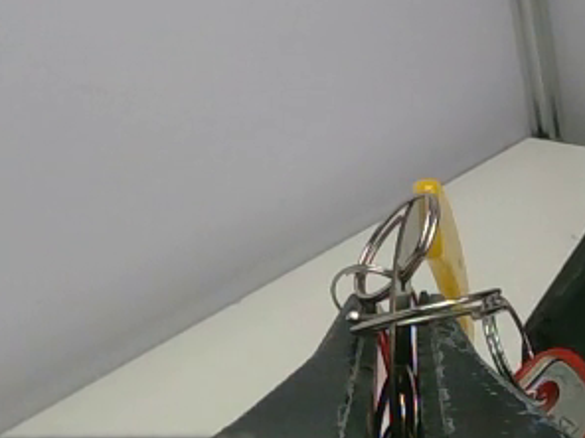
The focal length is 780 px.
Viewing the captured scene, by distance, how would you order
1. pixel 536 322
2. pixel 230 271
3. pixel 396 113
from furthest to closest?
pixel 396 113 → pixel 230 271 → pixel 536 322

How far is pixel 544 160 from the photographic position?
80.9 cm

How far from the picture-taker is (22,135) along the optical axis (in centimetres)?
63.4

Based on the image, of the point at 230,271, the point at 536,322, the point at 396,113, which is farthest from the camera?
the point at 396,113

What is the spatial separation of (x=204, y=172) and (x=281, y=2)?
0.171 m

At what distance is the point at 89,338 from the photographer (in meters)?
0.694

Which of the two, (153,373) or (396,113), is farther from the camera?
(396,113)

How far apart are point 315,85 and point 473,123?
0.215 metres

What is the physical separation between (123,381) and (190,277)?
0.374 ft

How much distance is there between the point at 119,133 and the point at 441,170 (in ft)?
1.180

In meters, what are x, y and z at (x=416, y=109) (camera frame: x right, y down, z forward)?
(0.133, -0.118, 0.822)

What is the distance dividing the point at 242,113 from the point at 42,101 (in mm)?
171

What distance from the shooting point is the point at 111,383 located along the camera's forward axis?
665 mm

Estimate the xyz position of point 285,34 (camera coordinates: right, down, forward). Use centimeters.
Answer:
(-0.5, -17.2, 72.8)

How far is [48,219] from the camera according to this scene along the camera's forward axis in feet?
2.154

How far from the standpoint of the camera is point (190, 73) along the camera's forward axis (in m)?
0.690

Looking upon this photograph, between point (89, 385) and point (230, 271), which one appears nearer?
point (89, 385)

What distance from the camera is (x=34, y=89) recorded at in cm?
63.1

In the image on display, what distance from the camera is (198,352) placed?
2.190 ft

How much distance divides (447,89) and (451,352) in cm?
76.3

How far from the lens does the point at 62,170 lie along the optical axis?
654mm

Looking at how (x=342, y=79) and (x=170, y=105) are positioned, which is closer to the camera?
(x=170, y=105)

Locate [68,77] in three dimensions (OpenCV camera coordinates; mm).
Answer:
(-174, -112, 642)
